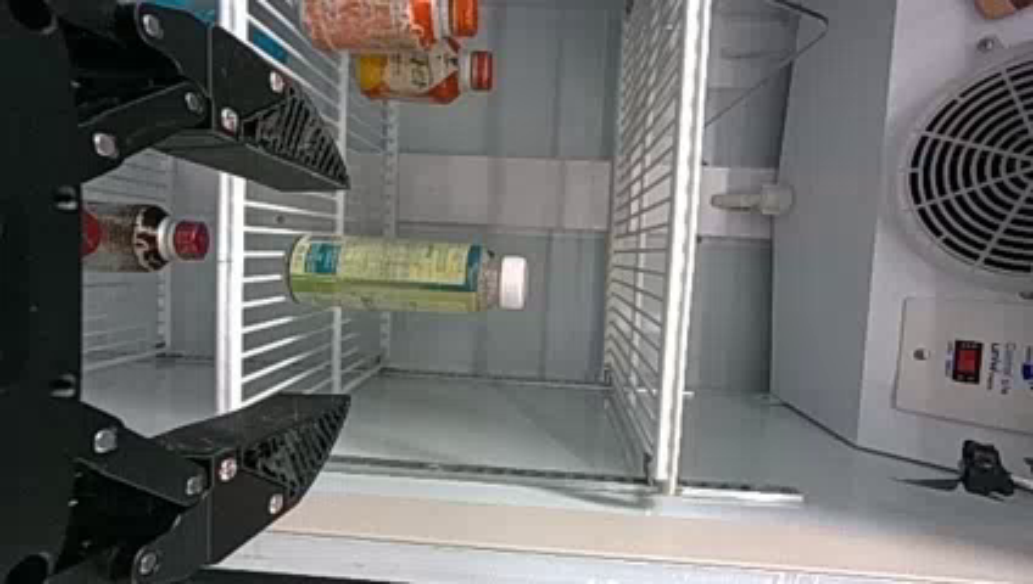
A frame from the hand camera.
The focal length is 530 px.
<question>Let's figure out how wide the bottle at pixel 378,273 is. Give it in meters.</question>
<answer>About 0.052 m.</answer>
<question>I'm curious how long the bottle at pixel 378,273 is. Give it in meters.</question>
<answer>About 0.178 m.</answer>
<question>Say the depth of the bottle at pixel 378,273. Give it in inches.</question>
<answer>About 15.5 in.</answer>
